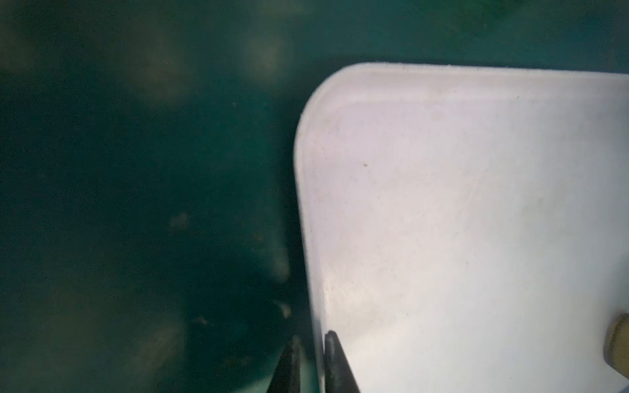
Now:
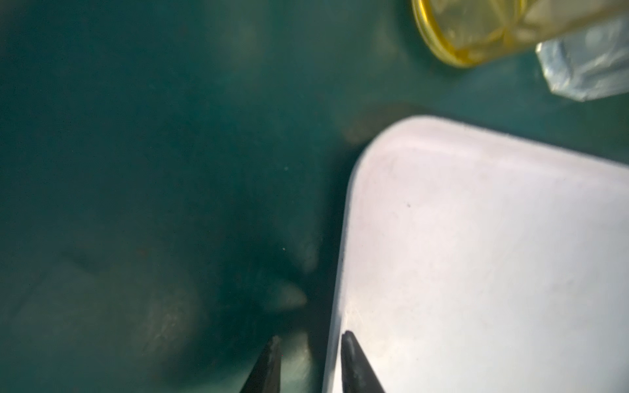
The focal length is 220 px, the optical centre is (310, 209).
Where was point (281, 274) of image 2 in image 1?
moved
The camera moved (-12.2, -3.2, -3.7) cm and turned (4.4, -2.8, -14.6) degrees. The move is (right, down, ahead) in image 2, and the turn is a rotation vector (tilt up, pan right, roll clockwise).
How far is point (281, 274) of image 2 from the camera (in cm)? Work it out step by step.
Match in image 1: it moved, so can't triangulate
Depth by eye ≈ 10.1 cm
